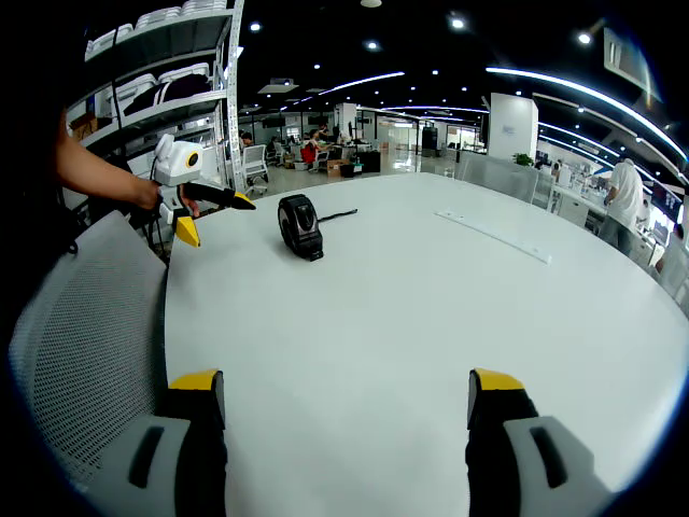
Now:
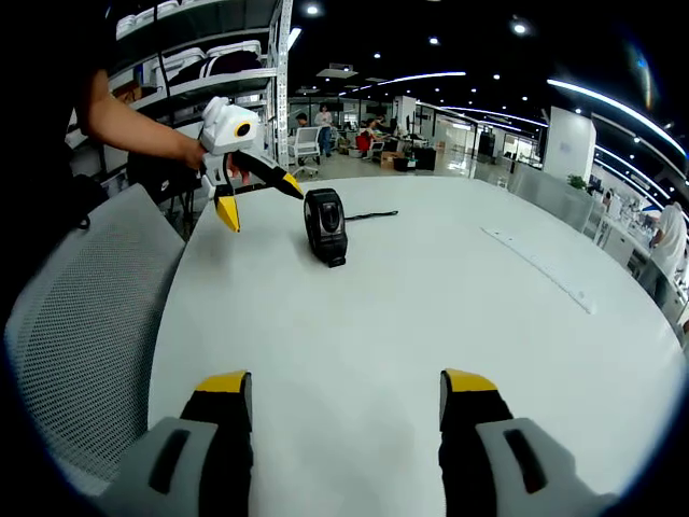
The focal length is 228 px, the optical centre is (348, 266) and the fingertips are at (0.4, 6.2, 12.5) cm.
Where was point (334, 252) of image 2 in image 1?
[312, 248]
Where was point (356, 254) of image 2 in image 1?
[330, 250]
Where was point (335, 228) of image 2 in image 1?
[310, 227]
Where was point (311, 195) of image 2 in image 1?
[285, 201]
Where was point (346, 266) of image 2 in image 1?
[324, 260]
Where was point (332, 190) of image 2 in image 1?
[302, 195]
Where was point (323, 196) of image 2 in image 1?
[296, 201]
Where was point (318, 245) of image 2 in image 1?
[297, 243]
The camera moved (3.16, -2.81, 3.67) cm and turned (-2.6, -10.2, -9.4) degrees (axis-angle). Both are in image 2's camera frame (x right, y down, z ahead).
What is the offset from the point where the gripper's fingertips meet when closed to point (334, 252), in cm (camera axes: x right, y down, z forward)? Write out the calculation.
Match in image 1: (312, 248)
Lens distortion: small
With the camera's turn undone = (312, 248) rotated by (2.6, 10.2, 9.4) degrees = (357, 236)
Disparity in x = 357 − 334 = 23 px
Pixels from centre = 357 − 348 = 9 px
Depth = (focal length × move right − pixels from centre × move ahead) / disparity = (228 × 3.16 − 9 × 3.67) / 23 = (720.48 − 33.03) / 23 = 687.45 / 23 = 29.9 cm
Right of the camera = (x − centre x) × depth / focal length = (334 − 348) × 29.9 / 228 = -1.8 cm
Down from the camera = (y − centre y) × depth / focal length = (252 − 266) × 29.9 / 228 = -1.8 cm
Offset = (right, down, depth) − fingertips = (-1.8, -1.8, 29.9) − (0.4, 6.2, 12.5) = (-2.2, -8.0, 17.4) cm
Would closing now pinch that exact spot? no
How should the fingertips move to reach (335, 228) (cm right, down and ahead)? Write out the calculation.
Match in image 1: (310, 227)
Lens distortion: small
With the camera's turn undone = (310, 227) rotated by (2.6, 10.2, 9.4) degrees = (358, 214)
Disparity in x = 358 − 335 = 23 px
Pixels from centre = 358 − 348 = 10 px
Depth = (focal length × move right − pixels from centre × move ahead) / disparity = (228 × 3.16 − 10 × 3.67) / 23 = (720.48 − 36.7) / 23 = 683.78 / 23 = 29.7 cm
Right of the camera = (x − centre x) × depth / focal length = (335 − 348) × 29.7 / 228 = -1.7 cm
Down from the camera = (y − centre y) × depth / focal length = (228 − 266) × 29.7 / 228 = -4.9 cm
Offset = (right, down, depth) − fingertips = (-1.7, -4.9, 29.7) − (0.4, 6.2, 12.5) = (-2.1, -11.1, 17.2) cm
Would closing now pinch that exact spot? no
